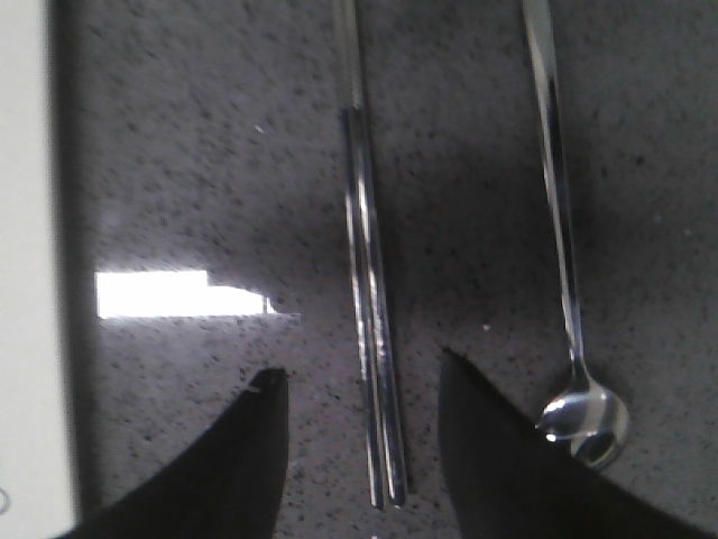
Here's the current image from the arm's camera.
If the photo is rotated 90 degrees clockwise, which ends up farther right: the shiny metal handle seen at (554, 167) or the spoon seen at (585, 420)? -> the shiny metal handle
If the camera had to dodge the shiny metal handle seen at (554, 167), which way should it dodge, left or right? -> left
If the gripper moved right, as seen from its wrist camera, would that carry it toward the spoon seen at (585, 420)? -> yes
